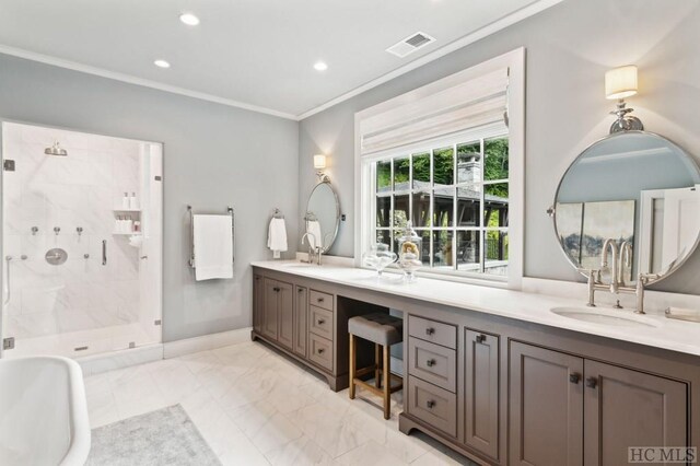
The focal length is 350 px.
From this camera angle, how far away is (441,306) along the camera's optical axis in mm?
2053

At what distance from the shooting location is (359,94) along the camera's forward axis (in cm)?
355

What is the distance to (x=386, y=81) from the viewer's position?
10.6ft

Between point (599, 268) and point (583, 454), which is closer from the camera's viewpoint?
point (583, 454)

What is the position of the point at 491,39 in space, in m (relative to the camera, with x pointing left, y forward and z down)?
(-0.98, 2.43, -1.34)

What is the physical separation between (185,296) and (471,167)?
3066 mm

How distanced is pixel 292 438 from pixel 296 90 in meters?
3.05

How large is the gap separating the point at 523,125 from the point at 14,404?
3.21 meters

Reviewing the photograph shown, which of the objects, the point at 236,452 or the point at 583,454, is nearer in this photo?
the point at 583,454

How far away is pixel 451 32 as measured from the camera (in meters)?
2.48

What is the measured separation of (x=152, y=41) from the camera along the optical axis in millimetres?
2643

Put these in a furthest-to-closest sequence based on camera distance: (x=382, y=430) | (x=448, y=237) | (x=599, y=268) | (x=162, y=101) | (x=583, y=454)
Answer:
(x=162, y=101) → (x=448, y=237) → (x=382, y=430) → (x=599, y=268) → (x=583, y=454)

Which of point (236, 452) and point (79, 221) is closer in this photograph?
point (236, 452)

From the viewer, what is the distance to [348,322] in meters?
2.81

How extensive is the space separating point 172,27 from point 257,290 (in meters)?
2.61

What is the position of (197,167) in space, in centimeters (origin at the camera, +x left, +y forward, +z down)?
(162, 373, -69)

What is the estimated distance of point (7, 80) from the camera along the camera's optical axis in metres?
2.80

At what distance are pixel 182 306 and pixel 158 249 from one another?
2.09ft

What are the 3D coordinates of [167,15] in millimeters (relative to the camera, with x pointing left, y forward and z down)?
(1204, 2324, -1435)

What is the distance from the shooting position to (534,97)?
220cm

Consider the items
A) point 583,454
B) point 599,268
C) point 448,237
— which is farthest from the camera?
point 448,237

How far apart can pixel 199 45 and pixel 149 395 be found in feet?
9.03

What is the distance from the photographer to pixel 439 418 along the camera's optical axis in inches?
81.0
